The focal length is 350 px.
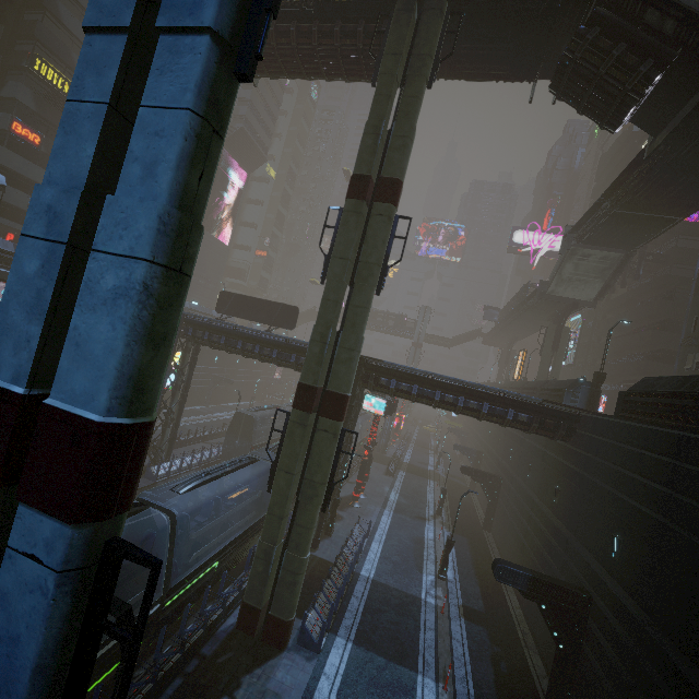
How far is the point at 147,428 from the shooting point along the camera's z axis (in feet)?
13.6

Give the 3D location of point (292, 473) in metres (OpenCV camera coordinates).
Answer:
(-2.30, 4.98, 14.05)

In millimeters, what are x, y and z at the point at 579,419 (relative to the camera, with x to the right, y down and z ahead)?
(12108, 3710, 18406)

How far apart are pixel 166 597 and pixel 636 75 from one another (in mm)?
27886

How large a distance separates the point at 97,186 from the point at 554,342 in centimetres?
4263

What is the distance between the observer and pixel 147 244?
3.79m

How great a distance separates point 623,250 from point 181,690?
40017 millimetres

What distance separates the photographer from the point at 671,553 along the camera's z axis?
1038 cm

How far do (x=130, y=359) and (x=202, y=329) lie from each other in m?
22.5

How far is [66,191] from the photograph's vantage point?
4.14 m

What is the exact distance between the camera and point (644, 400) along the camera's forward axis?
14.2 metres

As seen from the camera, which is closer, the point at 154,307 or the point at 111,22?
the point at 154,307

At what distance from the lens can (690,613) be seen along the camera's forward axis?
9.48 meters

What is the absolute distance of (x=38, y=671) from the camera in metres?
3.66

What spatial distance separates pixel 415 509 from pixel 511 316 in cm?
3231

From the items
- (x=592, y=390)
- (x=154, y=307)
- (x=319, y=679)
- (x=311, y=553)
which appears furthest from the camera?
(x=592, y=390)

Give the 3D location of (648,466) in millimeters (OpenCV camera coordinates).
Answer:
(10503, 4128, 12289)

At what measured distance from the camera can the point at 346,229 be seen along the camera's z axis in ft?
47.6

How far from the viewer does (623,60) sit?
15.0 meters

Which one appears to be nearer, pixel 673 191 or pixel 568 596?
pixel 568 596

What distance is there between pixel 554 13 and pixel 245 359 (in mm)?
55158

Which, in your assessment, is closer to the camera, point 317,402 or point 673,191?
point 317,402

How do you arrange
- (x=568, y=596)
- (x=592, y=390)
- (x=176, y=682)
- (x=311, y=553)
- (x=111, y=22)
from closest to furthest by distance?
(x=111, y=22)
(x=176, y=682)
(x=568, y=596)
(x=311, y=553)
(x=592, y=390)
